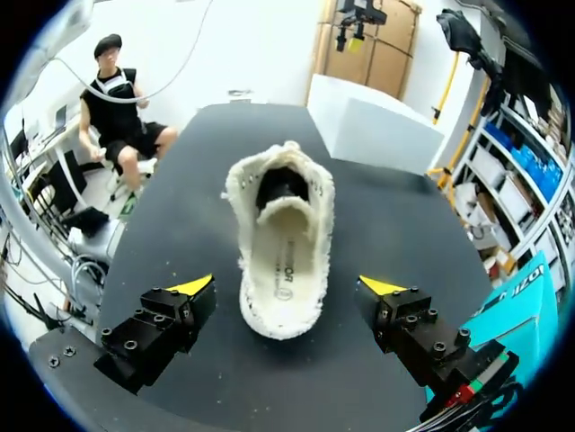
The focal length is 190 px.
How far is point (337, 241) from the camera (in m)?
0.243
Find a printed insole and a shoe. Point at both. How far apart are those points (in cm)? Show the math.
Printed insole: at (286, 288), depth ≈ 16.9 cm
Shoe: at (286, 310), depth ≈ 15.2 cm
Gap across the image ≈ 1.5 cm
Depth gap = 16.9 - 15.2 = 1.7 cm
Total distance = sqrt(gap across the image^2 + depth gap^2) = sqrt(1.5^2 + 1.7^2) = 2.3 cm
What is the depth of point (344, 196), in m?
0.308
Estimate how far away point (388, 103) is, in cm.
55.0
